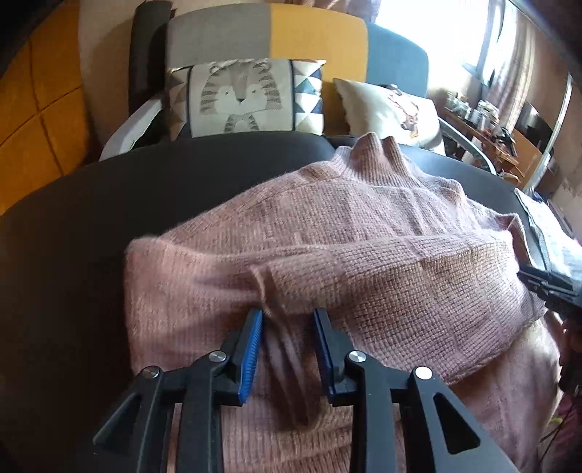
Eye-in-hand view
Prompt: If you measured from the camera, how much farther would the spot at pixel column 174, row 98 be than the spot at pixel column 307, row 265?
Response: 383 millimeters

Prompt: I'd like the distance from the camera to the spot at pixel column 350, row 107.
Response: 630 millimeters

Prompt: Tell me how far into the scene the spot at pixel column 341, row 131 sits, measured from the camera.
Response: 719 millimeters

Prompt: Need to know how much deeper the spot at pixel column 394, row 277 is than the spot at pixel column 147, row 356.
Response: 26 millimeters

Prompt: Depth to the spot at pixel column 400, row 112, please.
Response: 615 millimeters

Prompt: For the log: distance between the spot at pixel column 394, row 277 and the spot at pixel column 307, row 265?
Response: 54 millimeters

